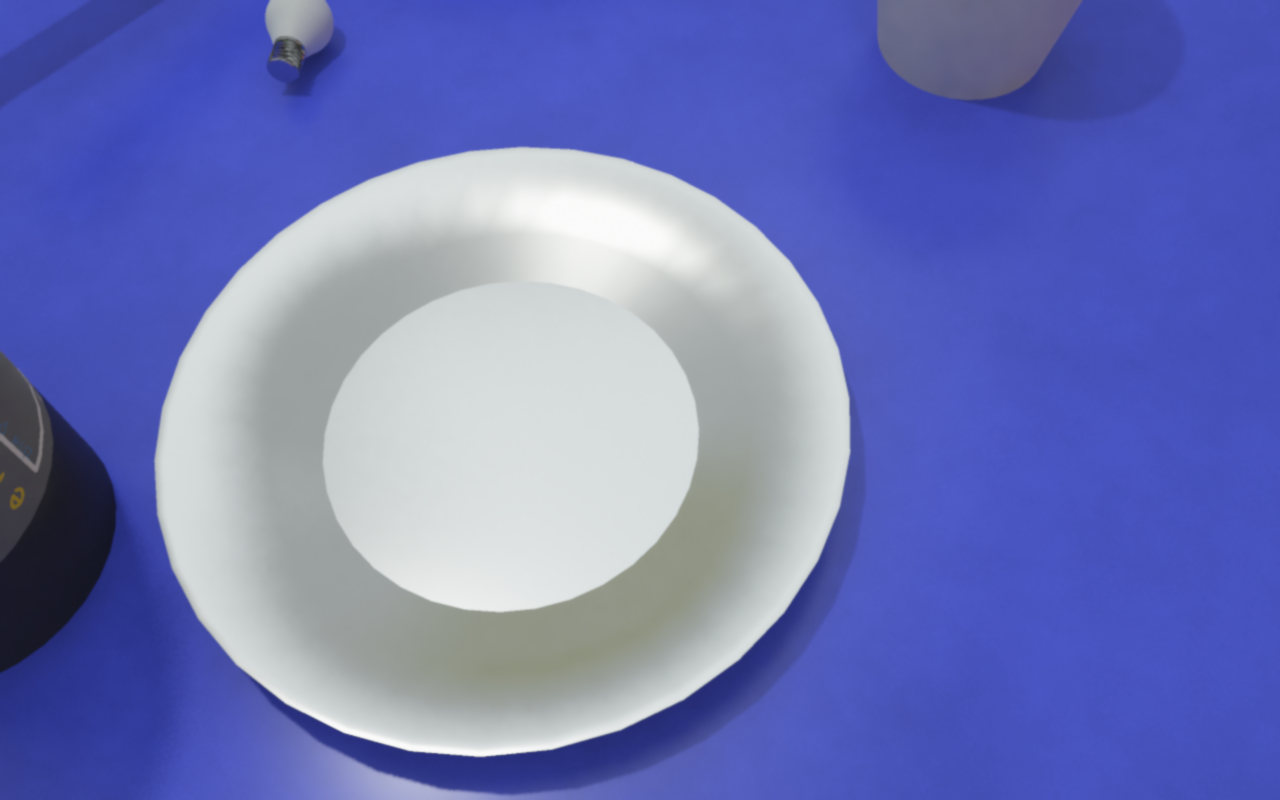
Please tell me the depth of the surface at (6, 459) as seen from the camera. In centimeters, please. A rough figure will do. I'd say 27cm.
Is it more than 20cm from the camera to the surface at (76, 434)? yes
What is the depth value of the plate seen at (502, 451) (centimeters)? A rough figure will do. I'd say 33cm.
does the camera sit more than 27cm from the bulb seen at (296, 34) yes
